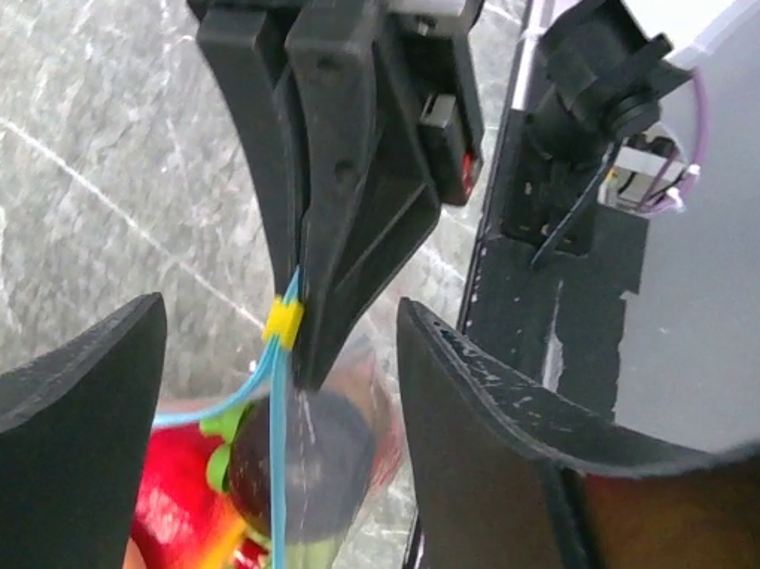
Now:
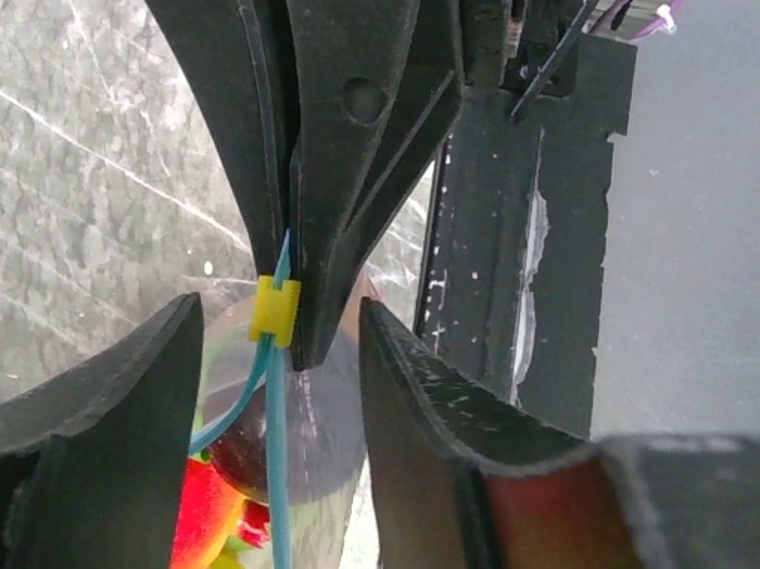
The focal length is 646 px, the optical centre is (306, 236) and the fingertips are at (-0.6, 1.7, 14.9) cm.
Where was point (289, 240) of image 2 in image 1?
[298, 273]
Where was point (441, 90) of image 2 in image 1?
[416, 194]
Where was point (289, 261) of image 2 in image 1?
[297, 288]
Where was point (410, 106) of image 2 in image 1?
[392, 201]
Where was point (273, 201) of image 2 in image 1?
[290, 244]
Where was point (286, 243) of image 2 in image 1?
[296, 275]
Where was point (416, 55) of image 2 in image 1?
[397, 169]
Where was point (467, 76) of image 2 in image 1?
[439, 193]
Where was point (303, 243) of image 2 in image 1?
[307, 277]
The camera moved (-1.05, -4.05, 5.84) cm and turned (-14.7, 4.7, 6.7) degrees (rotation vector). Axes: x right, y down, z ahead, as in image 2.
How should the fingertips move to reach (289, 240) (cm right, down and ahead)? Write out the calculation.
Match in image 1: (298, 273)
Lens distortion: small
Without the rotation = (298, 273) rotated by (14.7, -4.7, -6.7) degrees = (239, 109)
Disparity in y = 109 - 240 = -131 px
Pixels from centre = 109 - 236 = -127 px
Depth = (focal length * move down - pixels from centre * move ahead) / disparity = (646 * (-4.05) - (-127) * 5.84) / (-131) = (-2616.3 - (-741.68)) / (-131) = -1874.62 / (-131) = 14.3 cm
Right of the camera = (x - centre x) * depth / focal length = (289 - 306) * 14.3 / 646 = -0.4 cm
Down from the camera = (y - centre y) * depth / focal length = (240 - 236) * 14.3 / 646 = 0.1 cm
Offset = (right, down, depth) - fingertips = (-0.4, 0.1, 14.3) - (-0.6, 1.7, 14.9) = (0.2, -1.6, -0.6) cm
Between the fingers? maybe
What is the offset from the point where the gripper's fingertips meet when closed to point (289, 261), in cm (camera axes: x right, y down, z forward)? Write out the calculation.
Match in image 1: (297, 288)
Lens distortion: small
Without the rotation = (297, 288) rotated by (14.7, -4.7, -6.7) degrees = (240, 125)
Disparity in y = 125 - 261 = -136 px
Pixels from centre = 125 - 236 = -111 px
Depth = (focal length * move down - pixels from centre * move ahead) / disparity = (646 * (-4.05) - (-111) * 5.84) / (-136) = (-2616.3 - (-648.24)) / (-136) = -1968.06 / (-136) = 14.5 cm
Right of the camera = (x - centre x) * depth / focal length = (289 - 306) * 14.5 / 646 = -0.4 cm
Down from the camera = (y - centre y) * depth / focal length = (261 - 236) * 14.5 / 646 = 0.6 cm
Offset = (right, down, depth) - fingertips = (-0.4, 0.6, 14.5) - (-0.6, 1.7, 14.9) = (0.2, -1.1, -0.4) cm
Between the fingers? maybe
